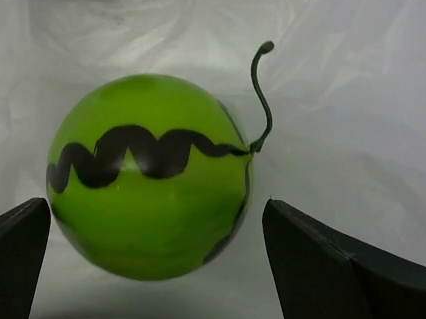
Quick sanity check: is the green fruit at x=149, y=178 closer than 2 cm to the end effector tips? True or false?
False

